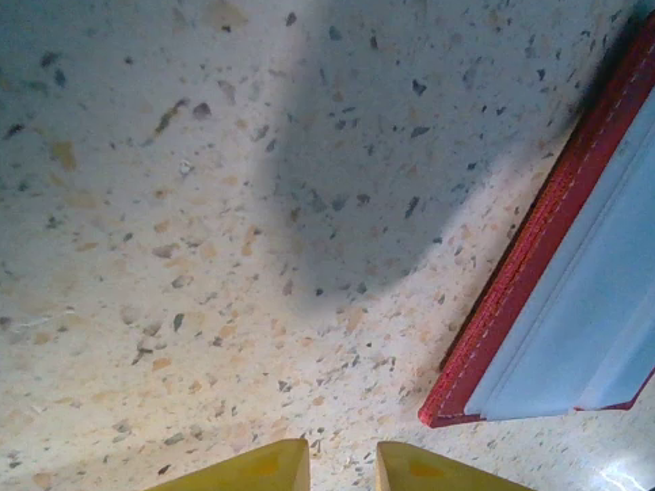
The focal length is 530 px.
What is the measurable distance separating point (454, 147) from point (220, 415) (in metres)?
0.065

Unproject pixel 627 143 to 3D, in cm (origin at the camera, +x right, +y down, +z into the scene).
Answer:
(6.6, -2.2, 11.6)

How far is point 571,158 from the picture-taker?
0.112 meters

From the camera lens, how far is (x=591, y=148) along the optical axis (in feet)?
0.365

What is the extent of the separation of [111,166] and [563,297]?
111 mm

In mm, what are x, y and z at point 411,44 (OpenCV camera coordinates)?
(13, -30, 81)

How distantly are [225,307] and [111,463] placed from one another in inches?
1.28

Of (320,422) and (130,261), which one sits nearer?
(130,261)

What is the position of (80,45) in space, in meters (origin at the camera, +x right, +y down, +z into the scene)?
(-0.026, -0.021, 0.057)

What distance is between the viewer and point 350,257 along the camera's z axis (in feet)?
0.309

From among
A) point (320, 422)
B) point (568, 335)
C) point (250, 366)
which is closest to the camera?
point (250, 366)

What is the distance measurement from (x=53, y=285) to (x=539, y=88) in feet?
0.297

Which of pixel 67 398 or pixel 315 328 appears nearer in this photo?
pixel 67 398

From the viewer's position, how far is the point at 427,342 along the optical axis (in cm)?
12.2

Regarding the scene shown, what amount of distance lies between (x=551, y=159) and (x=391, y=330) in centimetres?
5.1

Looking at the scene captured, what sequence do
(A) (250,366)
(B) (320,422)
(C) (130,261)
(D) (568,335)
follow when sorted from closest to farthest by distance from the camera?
(C) (130,261) → (A) (250,366) → (B) (320,422) → (D) (568,335)

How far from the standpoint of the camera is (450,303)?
0.120 metres

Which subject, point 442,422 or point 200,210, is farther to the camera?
point 442,422

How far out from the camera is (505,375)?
133 mm

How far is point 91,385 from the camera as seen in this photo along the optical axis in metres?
0.076

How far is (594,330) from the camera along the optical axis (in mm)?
153

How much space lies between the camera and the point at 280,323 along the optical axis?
0.303 ft
